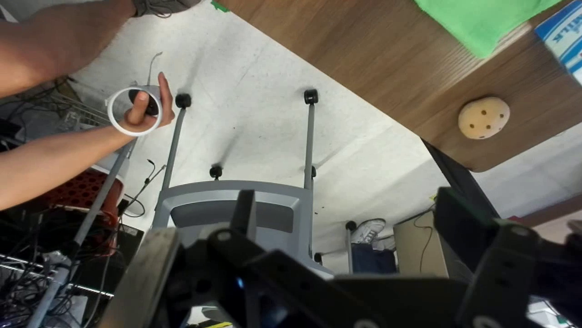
Find the real distance, not the image one, between the spot at x=99, y=201 and the spot at x=248, y=92. Roughly is fine.
The estimated distance from the spot at x=248, y=92 to the spot at x=99, y=201 is 25 inches.
How far into the scene is the spot at x=524, y=123, counting from the camera? Roughly is fine.
The z-distance from the camera to the spot at x=524, y=123 is 16 inches.
how far away is the spot at x=102, y=90 from the spot at x=519, y=43
Roughly is fine.
A string stretched from the spot at x=519, y=43 to the spot at x=102, y=90 would measure 55 inches.
Where along the depth axis is the spot at x=248, y=92, counting from the camera? Roughly is fine.
Looking through the camera, the spot at x=248, y=92 is about 50 inches away.
